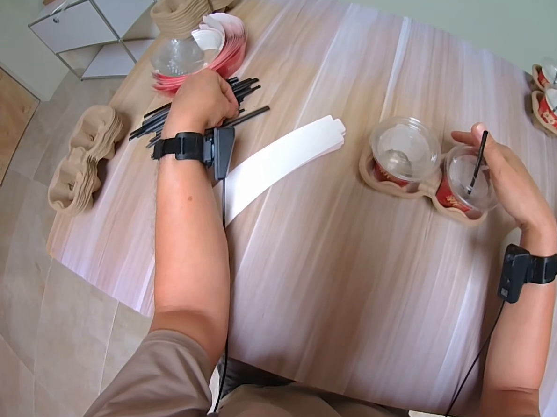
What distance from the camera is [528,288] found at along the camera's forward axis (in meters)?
0.24

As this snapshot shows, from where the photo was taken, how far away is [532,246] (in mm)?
237

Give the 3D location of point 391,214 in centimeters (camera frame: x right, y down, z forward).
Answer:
(17.1, 0.7, 41.7)

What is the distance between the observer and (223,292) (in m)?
0.35

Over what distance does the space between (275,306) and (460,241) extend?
306 millimetres

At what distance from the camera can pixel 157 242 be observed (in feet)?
1.14

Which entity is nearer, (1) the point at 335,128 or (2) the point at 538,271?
(2) the point at 538,271

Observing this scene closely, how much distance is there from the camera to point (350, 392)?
347mm

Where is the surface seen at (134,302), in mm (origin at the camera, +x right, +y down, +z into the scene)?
(-243, 152, 420)

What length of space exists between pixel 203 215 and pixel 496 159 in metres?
0.36

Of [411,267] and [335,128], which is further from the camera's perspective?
[335,128]

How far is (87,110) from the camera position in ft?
1.50

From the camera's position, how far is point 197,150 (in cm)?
34.6

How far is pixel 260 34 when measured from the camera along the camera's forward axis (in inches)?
21.82

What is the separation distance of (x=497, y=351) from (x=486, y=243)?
18.4 centimetres

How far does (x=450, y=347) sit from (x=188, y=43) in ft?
2.41

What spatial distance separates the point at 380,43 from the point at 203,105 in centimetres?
41.5

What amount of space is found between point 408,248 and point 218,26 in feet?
1.70

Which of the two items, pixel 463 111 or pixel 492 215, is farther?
pixel 463 111

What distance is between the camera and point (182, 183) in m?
0.34

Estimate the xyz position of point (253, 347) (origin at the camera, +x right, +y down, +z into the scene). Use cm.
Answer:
(-3.8, 20.1, 38.2)

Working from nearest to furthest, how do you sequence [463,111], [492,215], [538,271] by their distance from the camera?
[538,271] → [492,215] → [463,111]

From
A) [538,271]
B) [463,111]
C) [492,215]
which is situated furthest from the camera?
[463,111]
